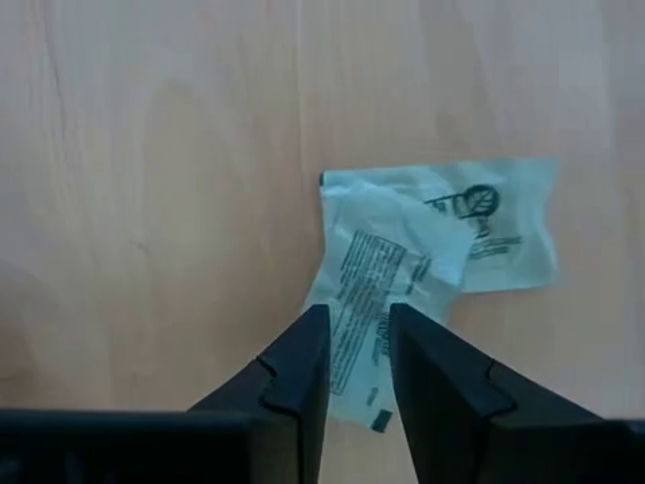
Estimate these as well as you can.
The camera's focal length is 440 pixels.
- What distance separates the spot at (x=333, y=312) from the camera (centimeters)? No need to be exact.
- About 12 centimeters from the camera.
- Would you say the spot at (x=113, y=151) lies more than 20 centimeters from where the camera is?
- No
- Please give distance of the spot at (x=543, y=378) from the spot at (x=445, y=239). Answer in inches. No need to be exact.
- approx 2 inches
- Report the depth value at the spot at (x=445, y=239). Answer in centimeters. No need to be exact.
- About 12 centimeters from the camera.
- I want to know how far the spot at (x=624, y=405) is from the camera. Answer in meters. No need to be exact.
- Around 0.13 meters.
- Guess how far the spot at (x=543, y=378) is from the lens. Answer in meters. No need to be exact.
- It's roughly 0.12 meters from the lens.
